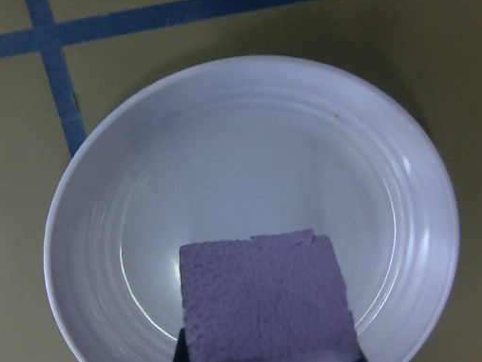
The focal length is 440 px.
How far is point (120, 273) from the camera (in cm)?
22.6
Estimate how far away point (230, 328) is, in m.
0.130
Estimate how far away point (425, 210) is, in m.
0.221
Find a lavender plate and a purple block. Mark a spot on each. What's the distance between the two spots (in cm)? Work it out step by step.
Lavender plate: at (236, 136), depth ≈ 21.3 cm
Purple block: at (265, 299), depth ≈ 13.9 cm
Gap in the image plane ≈ 6.1 cm
Depth gap = 21.3 − 13.9 = 7.4 cm
Straight-line distance = √(gap in the image plane² + depth gap²) = √(6.1² + 7.4²) = 9.6 cm
